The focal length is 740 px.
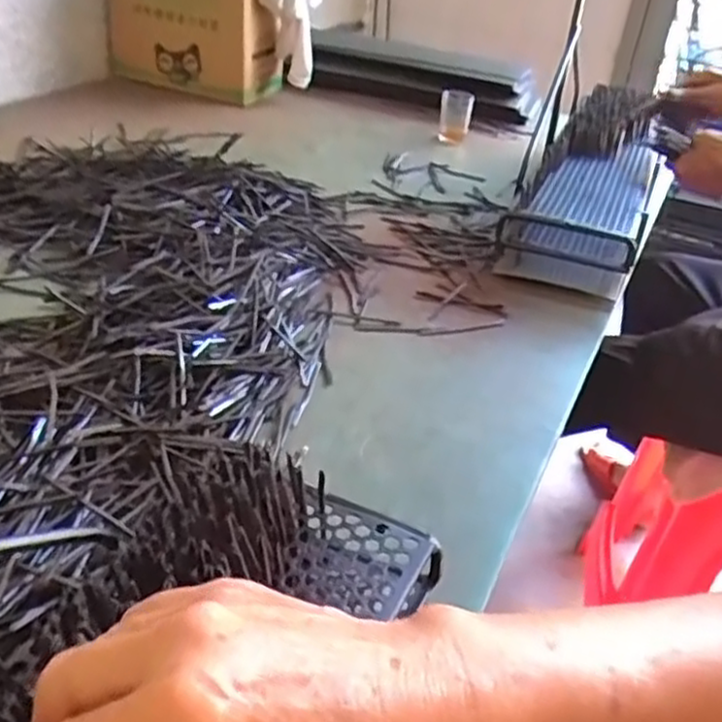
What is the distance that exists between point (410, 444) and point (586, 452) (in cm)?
106.5

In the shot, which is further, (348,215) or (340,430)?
(348,215)

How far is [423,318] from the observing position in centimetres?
77.7

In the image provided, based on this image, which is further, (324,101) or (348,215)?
(324,101)

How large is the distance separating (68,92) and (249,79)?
0.335 metres

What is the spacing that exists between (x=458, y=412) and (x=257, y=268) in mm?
254

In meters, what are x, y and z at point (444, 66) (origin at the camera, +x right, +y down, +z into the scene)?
(0.169, -0.593, 1.486)

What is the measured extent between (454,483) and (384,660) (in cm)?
36.1

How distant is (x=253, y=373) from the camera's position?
644 mm

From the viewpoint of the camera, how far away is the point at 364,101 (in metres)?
1.464

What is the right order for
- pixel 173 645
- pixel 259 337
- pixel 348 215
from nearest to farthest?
1. pixel 173 645
2. pixel 259 337
3. pixel 348 215

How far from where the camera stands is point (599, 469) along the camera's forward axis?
59.93 inches

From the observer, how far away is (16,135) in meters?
1.174

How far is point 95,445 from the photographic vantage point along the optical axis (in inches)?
21.41

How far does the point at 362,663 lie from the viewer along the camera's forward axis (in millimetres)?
211

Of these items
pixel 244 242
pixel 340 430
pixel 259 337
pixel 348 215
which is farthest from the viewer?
pixel 348 215

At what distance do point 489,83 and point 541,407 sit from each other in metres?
0.979

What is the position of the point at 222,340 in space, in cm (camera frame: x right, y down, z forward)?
(-12.5, -1.9, 66.6)

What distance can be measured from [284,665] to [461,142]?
4.050 ft

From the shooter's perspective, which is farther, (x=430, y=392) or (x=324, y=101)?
(x=324, y=101)

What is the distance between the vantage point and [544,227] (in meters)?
0.829

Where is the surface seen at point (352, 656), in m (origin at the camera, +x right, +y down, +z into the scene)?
(-0.002, 0.085, 0.212)

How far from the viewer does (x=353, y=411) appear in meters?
0.639
